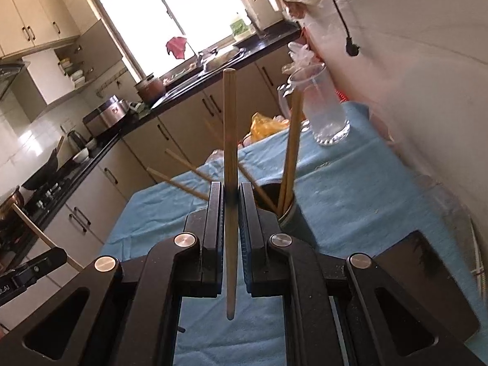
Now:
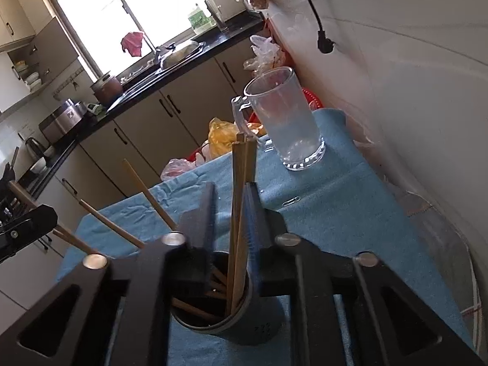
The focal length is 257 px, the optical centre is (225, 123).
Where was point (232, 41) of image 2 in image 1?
[271, 48]
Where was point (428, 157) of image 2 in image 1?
[433, 138]
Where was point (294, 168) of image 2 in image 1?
[325, 143]
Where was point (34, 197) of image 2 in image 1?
[76, 184]
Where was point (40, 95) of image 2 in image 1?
[83, 92]
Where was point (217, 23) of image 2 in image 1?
[256, 31]
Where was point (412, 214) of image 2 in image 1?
[422, 190]
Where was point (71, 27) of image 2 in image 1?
[115, 29]
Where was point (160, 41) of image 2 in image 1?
[202, 46]
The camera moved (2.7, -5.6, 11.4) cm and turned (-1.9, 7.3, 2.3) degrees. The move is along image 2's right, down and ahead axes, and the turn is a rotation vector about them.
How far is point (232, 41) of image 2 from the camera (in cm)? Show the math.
In image 1: (271, 48)
Lens distortion: small
Corrected for the turn = (271, 48) rotated by (1.9, -7.3, -2.3) degrees = (235, 39)
Parallax in x = 235 − 232 = 3 px, too small to triangulate
Depth ≈ 133.1 cm
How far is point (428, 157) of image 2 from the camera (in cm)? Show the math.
In image 1: (433, 138)
Lens distortion: too large to triangulate
Depth ≈ 32.3 cm
